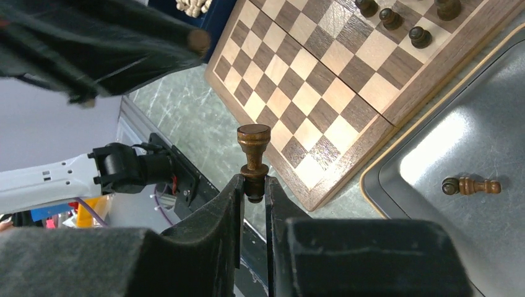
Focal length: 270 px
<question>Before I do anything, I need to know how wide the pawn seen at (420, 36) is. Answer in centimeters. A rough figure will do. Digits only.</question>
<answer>2</answer>
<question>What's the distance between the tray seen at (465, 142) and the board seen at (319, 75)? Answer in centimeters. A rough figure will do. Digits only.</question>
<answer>16</answer>
